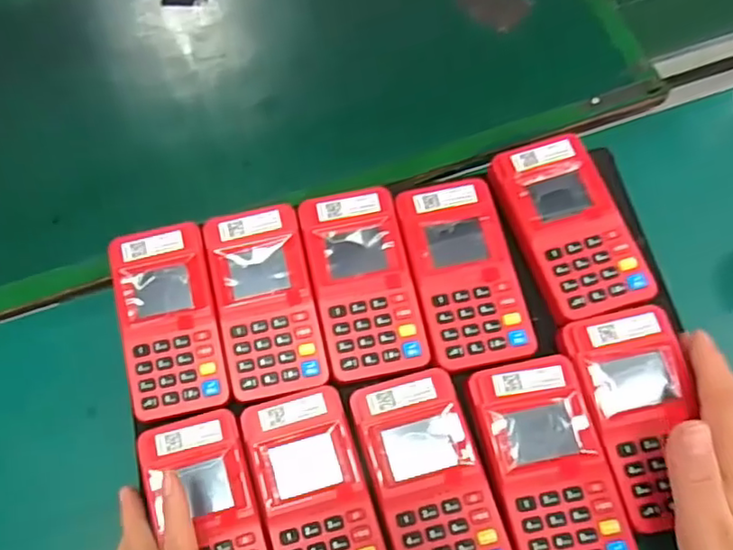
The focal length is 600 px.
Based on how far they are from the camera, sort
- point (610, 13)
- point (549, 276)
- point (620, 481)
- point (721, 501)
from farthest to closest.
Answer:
1. point (610, 13)
2. point (549, 276)
3. point (620, 481)
4. point (721, 501)

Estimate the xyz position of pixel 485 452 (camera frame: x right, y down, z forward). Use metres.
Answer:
(0.066, 0.100, 0.341)

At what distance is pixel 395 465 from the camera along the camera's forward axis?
0.34 m

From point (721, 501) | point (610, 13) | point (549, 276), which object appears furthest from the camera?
point (610, 13)

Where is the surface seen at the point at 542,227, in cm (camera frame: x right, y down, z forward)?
(10.8, -2.8, 39.6)

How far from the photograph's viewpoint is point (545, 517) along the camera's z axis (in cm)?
32.9

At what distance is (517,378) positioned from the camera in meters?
0.36

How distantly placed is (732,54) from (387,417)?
0.38m

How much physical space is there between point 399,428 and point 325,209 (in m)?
0.15

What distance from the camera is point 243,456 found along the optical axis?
33.4cm

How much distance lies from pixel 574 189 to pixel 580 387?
132mm

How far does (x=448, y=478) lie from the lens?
335 mm

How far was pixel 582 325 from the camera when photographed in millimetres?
370

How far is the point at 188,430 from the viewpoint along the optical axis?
0.34 m

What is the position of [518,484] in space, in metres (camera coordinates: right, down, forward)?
(0.084, 0.117, 0.335)

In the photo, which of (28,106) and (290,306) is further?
(28,106)

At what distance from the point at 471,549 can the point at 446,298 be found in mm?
145

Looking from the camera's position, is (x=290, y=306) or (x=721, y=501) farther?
(x=290, y=306)

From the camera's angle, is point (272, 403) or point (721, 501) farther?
point (272, 403)

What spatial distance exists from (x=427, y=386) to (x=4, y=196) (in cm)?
56.9

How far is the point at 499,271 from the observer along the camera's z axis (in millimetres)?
385

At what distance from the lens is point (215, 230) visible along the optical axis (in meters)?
0.38

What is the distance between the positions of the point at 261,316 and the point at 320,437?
8.4cm
